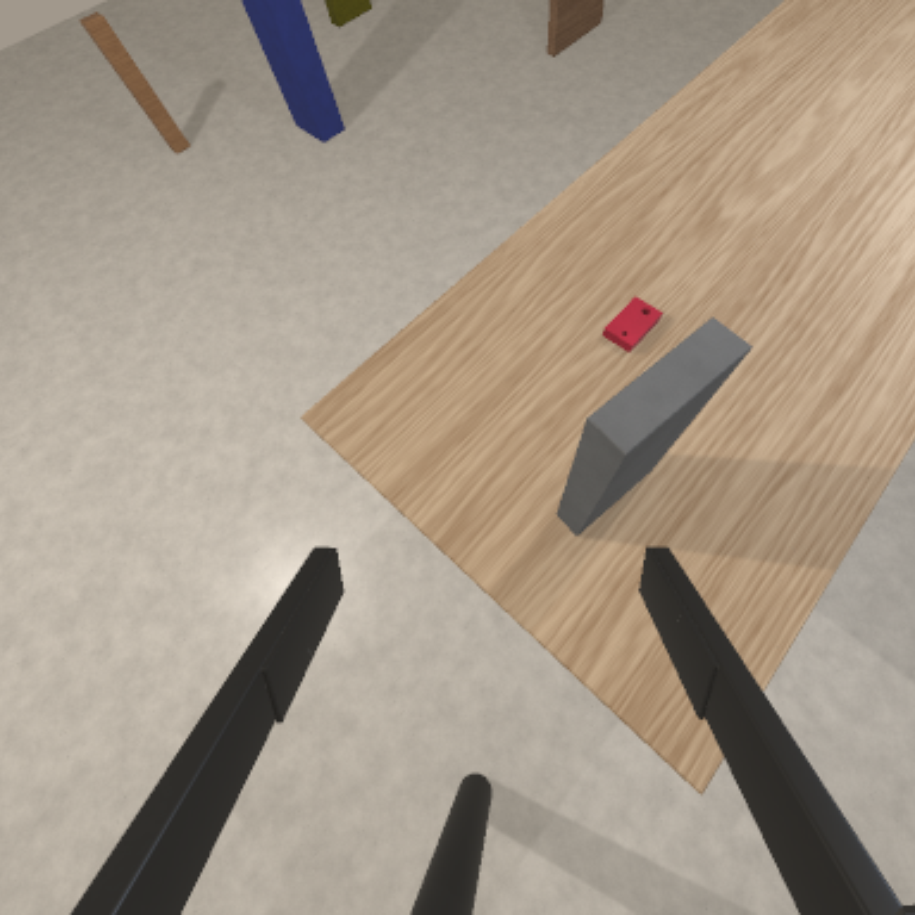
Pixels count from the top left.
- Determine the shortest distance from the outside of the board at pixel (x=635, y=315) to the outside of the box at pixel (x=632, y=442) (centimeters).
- 13.2 centimetres.
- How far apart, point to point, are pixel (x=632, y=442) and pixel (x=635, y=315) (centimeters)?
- 34.3 centimetres.
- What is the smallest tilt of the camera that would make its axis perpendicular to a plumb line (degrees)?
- 66 deg.
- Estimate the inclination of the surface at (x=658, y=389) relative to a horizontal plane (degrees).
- 0 deg.
